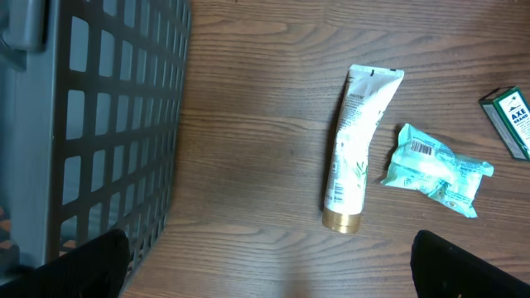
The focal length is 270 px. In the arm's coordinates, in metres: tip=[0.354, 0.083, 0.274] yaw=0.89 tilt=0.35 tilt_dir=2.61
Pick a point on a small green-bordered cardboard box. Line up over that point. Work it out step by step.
Small green-bordered cardboard box: pixel (505, 104)
Spot straight below the gripper: (276, 151)
Gap right in the picture ≈ 0.275 m
Gap up in the picture ≈ 0.064 m
Picture right, in the arm's axes = (cos(yaw), sin(yaw)) = (cos(0.89), sin(0.89)) = (0.629, 0.777)
Picture up, in the arm's axes = (-sin(yaw), cos(yaw)) = (-0.777, 0.629)
Move = gap right * picture right + gap up * picture up = 0.275 * (0.629, 0.777) + 0.064 * (-0.777, 0.629) = (0.123, 0.254) m
New position = tip + move = (0.354, 0.083) + (0.123, 0.254) = (0.477, 0.337) m
Length of the move = sqrt(0.123^2 + 0.254^2) = 0.282 m
Lined up already (within 0.02 m)? 0.282 >= 0.02, so no
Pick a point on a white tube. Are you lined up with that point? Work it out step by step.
White tube: pixel (373, 84)
Spot straight below the gripper: (276, 151)
Gap right in the picture ≈ 0.111 m
Gap up in the picture ≈ 0.085 m
Picture right, in the arm's axes = (cos(yaw), sin(yaw)) = (cos(0.89), sin(0.89)) = (0.629, 0.777)
Picture up, in the arm's axes = (-sin(yaw), cos(yaw)) = (-0.777, 0.629)
Move = gap right * picture right + gap up * picture up = 0.111 * (0.629, 0.777) + 0.085 * (-0.777, 0.629) = (0.004, 0.140) m
New position = tip + move = (0.354, 0.083) + (0.004, 0.140) = (0.358, 0.223) m
Length of the move = sqrt(0.004^2 + 0.140^2) = 0.140 m
Lined up (within 0.02 m)? 0.140 >= 0.02, so no
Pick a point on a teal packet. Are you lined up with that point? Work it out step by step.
Teal packet: pixel (440, 173)
Spot straight below the gripper: (276, 151)
Gap right in the picture ≈ 0.199 m
Gap up in the picture ≈ -0.018 m
Picture right, in the arm's axes = (cos(yaw), sin(yaw)) = (cos(0.89), sin(0.89)) = (0.629, 0.777)
Picture up, in the arm's axes = (-sin(yaw), cos(yaw)) = (-0.777, 0.629)
Move = gap right * picture right + gap up * picture up = 0.199 * (0.629, 0.777) + (-0.018) * (-0.777, 0.629) = (0.139, 0.143) m
New position = tip + move = (0.354, 0.083) + (0.139, 0.143) = (0.493, 0.226) m
Length of the move = sqrt(0.139^2 + 0.143^2) = 0.199 m
Lined up (within 0.02 m)? 0.199 >= 0.02, so no
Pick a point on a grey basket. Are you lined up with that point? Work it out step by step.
Grey basket: pixel (93, 91)
Spot straight below the gripper: (276, 151)
Gap right in the picture ≈ -0.102 m
Gap up in the picture ≈ 0.059 m
Picture right, in the arm's axes = (cos(yaw), sin(yaw)) = (cos(0.89), sin(0.89)) = (0.629, 0.777)
Picture up, in the arm's axes = (-sin(yaw), cos(yaw)) = (-0.777, 0.629)
Move = gap right * picture right + gap up * picture up = -0.102 * (0.629, 0.777) + 0.059 * (-0.777, 0.629) = (-0.110, -0.042) m
New position = tip + move = (0.354, 0.083) + (-0.110, -0.042) = (0.244, 0.041) m
Length of the move = sqrt((-0.110)^2 + (-0.042)^2) = 0.118 m
Lined up (within 0.02 m)? 0.118 >= 0.02, so no
